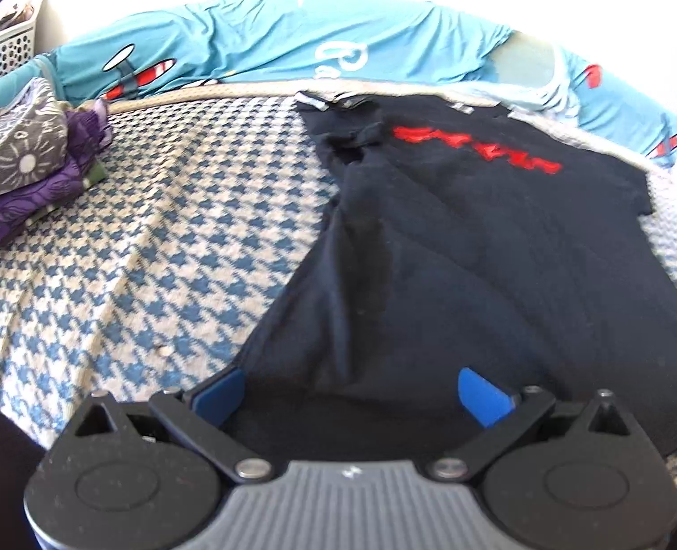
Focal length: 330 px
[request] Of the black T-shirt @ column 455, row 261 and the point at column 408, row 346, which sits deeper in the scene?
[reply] The black T-shirt @ column 455, row 261.
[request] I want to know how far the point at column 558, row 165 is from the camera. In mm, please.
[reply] 348 mm.
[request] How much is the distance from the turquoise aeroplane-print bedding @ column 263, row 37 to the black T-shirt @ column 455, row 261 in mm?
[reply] 464 mm.
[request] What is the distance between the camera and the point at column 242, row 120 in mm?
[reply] 374 mm.
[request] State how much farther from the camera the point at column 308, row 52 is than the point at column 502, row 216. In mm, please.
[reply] 175 mm.
